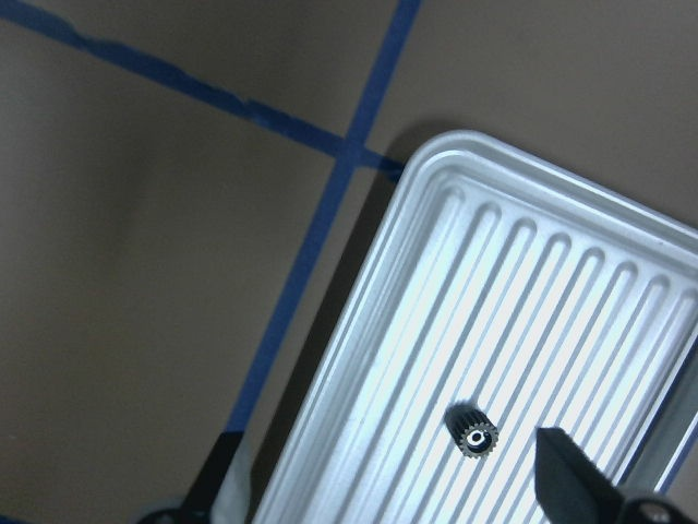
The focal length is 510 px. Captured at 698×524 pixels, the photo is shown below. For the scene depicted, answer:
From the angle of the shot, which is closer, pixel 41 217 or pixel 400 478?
pixel 41 217

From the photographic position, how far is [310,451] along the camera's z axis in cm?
26.3

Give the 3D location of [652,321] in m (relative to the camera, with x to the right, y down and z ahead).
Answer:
(0.160, 0.031, 0.268)

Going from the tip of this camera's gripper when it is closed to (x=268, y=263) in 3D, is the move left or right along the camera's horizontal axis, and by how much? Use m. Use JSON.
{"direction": "left", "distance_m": 0.051}

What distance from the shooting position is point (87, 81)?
0.222 meters

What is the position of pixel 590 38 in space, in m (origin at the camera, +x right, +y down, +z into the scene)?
(0.113, -0.106, 0.240)

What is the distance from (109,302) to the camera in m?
0.241

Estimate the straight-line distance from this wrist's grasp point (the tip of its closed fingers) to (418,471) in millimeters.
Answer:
125

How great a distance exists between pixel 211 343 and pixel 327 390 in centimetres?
6.3

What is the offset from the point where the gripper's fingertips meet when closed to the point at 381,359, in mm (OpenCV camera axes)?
(3, -8, 98)

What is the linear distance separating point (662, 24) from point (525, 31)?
0.069 metres

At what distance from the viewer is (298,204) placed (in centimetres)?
24.1

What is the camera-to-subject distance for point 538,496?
5.80 inches

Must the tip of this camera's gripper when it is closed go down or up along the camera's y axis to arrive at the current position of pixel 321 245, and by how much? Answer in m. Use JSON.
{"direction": "up", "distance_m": 0.066}

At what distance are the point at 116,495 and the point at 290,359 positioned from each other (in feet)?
0.374

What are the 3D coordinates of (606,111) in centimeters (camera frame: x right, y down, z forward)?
(12.5, -7.3, 24.7)

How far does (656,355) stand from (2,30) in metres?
0.352

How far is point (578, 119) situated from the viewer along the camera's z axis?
0.807 ft

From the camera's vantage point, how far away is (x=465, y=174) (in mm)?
245

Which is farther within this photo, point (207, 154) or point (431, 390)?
point (431, 390)

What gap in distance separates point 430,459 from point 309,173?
6.39 inches

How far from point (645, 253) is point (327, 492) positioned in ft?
0.677

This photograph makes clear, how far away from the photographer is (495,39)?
23.5cm

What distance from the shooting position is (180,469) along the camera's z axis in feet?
0.850

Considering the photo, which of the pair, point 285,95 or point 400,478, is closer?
point 285,95
